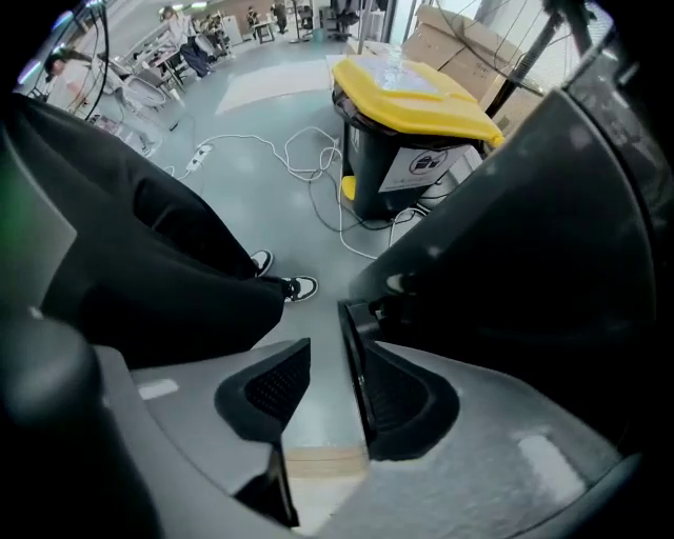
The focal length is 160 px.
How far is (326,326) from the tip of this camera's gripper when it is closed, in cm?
58.5

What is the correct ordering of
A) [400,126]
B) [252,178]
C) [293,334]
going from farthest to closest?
[252,178], [293,334], [400,126]

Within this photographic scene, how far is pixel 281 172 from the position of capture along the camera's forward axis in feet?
2.46

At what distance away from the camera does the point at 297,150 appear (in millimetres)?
770

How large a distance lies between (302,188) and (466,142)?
0.68m

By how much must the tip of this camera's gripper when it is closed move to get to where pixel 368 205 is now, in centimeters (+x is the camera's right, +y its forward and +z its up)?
(12.8, 47.8, 27.7)

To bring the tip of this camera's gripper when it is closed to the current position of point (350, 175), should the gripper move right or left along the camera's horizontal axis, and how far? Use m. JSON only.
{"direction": "right", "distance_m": 0.070}

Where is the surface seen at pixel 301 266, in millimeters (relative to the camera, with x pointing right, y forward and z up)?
(-152, 685, -11)

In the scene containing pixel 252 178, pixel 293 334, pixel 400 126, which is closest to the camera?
pixel 400 126

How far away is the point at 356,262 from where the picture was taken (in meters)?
0.69

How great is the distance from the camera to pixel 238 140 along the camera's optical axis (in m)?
0.80

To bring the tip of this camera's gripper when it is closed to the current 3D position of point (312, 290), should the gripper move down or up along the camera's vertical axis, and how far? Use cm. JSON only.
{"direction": "down", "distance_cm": 5.5}

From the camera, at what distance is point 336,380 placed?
24.16 inches

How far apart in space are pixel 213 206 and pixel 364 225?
0.83 metres

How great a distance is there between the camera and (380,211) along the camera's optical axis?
63.5cm

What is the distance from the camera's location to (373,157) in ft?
1.13

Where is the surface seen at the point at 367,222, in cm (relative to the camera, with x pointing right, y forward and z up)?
(13.9, 70.9, 19.1)

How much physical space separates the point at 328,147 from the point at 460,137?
0.72 m

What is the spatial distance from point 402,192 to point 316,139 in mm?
645

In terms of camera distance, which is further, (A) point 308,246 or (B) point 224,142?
(B) point 224,142

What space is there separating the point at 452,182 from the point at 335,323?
3.116 feet

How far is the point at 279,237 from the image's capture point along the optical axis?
2.308ft

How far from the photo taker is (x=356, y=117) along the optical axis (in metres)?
0.26

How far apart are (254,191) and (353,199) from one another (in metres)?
0.52

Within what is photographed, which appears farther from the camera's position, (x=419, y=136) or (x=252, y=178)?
(x=252, y=178)

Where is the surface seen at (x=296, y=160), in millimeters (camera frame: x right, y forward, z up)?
(-216, 759, 561)

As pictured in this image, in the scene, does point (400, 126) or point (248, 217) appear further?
point (248, 217)
